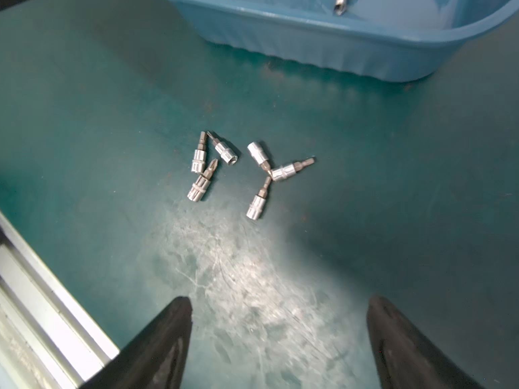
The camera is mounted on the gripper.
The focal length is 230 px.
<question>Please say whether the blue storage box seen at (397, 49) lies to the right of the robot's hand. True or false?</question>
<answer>True</answer>
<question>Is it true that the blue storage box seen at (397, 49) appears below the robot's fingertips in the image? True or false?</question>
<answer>False</answer>
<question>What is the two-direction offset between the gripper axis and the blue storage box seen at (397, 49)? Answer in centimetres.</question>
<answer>6.5 centimeters right, 9.5 centimeters up</answer>
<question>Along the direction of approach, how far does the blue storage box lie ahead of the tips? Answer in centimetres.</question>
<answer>Approximately 8.6 centimeters</answer>
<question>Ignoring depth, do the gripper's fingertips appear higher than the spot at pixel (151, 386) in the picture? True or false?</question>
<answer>True</answer>
